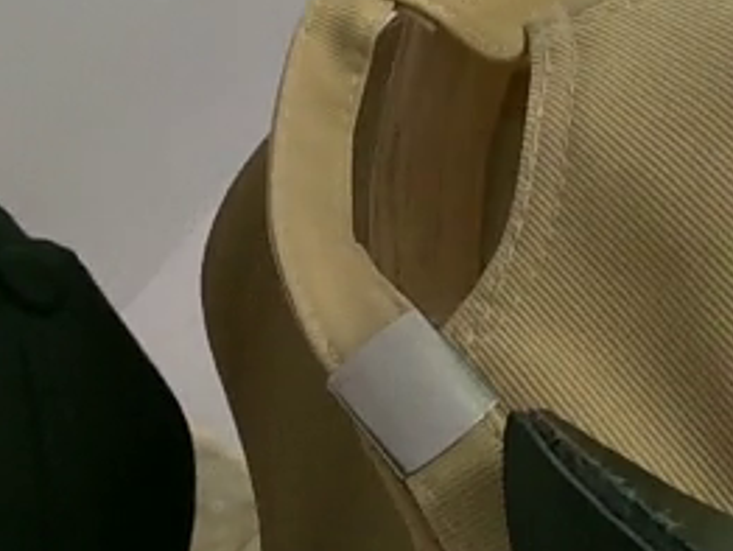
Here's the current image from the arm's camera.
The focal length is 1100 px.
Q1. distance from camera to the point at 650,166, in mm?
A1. 169

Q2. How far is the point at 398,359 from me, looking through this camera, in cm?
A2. 16.7

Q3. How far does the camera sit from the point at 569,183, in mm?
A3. 172

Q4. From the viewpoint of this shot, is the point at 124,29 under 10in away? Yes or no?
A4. No

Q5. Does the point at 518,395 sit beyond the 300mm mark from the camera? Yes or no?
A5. No

